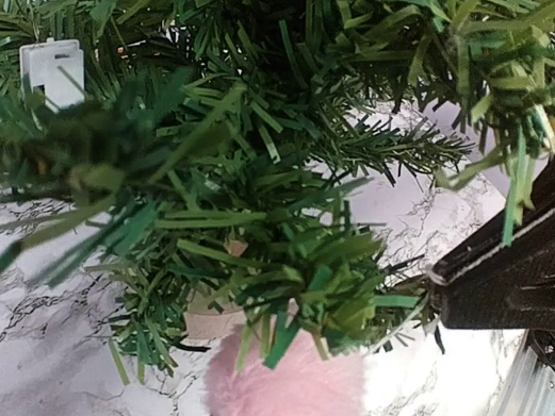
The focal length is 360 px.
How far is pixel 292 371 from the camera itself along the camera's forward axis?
0.07 metres

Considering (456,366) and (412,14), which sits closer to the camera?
(412,14)

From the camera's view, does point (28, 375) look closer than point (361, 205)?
Yes

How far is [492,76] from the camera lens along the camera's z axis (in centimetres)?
5.1

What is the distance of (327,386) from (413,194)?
40.3cm

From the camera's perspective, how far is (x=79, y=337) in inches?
8.08

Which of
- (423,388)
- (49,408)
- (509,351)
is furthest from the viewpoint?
(509,351)

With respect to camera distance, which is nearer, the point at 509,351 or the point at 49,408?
the point at 49,408

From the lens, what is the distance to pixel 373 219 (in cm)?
37.5

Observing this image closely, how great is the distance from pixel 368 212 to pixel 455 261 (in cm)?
31.0

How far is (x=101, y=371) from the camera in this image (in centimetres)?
19.8

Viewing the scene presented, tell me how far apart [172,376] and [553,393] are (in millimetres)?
438

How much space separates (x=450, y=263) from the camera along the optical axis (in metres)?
0.07

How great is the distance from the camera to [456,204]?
45.5cm

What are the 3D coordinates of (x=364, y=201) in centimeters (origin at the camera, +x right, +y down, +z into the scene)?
(9.6, -0.7, 38.8)

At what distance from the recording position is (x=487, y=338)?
0.33m

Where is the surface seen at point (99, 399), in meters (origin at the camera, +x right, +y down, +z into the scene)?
(-0.113, 0.121, 0.186)

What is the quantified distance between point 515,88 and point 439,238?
382 mm

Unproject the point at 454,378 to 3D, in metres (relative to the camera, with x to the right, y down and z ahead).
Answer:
(0.165, 0.159, 0.283)

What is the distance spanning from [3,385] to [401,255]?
0.36 m

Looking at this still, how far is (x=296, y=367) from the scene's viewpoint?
0.216 ft

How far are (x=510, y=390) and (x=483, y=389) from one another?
0.05 meters

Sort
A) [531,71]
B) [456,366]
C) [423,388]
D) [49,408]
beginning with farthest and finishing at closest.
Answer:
[456,366]
[423,388]
[49,408]
[531,71]
